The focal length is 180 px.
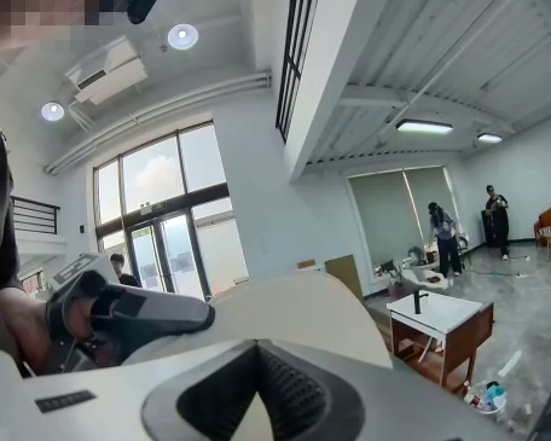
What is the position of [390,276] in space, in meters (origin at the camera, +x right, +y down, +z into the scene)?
(2.380, 1.056, 3.339)

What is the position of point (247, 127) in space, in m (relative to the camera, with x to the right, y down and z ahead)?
(-0.545, -1.924, 3.597)

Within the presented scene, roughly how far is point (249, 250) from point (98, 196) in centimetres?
405.4

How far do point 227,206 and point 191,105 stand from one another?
2405 millimetres

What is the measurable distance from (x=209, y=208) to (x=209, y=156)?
45.16 inches

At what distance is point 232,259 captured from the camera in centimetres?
331.3

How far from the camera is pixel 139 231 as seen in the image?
3.241m

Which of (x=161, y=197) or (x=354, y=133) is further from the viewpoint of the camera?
(x=161, y=197)

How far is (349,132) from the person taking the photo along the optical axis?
2.607 metres

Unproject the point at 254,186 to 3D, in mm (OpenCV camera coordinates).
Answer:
(-383, -632, 3375)

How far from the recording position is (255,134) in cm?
358.0

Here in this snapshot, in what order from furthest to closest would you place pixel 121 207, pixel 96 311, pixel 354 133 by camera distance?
1. pixel 121 207
2. pixel 354 133
3. pixel 96 311

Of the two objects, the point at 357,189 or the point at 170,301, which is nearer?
the point at 170,301

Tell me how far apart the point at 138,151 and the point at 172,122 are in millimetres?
1118

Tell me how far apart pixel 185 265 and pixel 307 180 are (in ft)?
9.440

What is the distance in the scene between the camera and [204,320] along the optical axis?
0.374 feet

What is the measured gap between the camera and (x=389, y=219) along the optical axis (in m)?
3.683

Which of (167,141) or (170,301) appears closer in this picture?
(170,301)

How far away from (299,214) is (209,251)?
182.9 centimetres

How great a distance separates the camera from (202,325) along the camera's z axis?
0.371ft

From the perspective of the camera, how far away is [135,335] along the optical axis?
0.334ft

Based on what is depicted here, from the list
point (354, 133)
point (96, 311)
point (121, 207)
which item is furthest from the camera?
point (121, 207)

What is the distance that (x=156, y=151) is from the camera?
11.921ft
